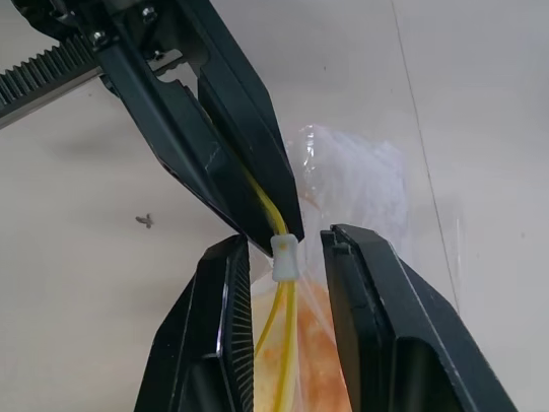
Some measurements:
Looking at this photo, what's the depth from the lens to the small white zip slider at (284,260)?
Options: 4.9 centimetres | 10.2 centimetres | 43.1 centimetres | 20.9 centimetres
10.2 centimetres

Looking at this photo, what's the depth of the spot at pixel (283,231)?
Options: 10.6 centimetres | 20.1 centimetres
10.6 centimetres

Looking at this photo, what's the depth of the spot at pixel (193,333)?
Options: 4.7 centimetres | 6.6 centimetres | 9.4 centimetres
6.6 centimetres

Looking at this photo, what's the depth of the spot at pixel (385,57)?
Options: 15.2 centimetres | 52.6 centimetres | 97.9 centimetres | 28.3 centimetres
28.3 centimetres

